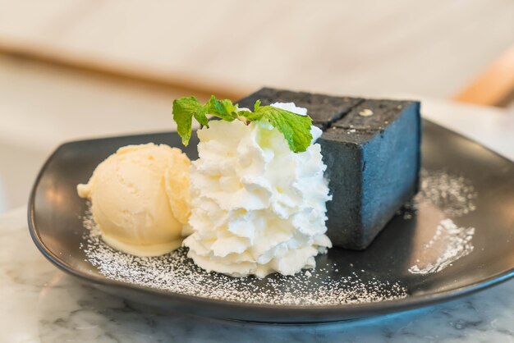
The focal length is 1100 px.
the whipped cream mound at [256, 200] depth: 0.501m.
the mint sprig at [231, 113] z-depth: 0.504m.
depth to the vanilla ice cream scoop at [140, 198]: 0.533m.
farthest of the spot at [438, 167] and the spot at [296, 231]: The spot at [438, 167].
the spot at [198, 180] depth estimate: 0.515m.
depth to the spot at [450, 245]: 0.538m.
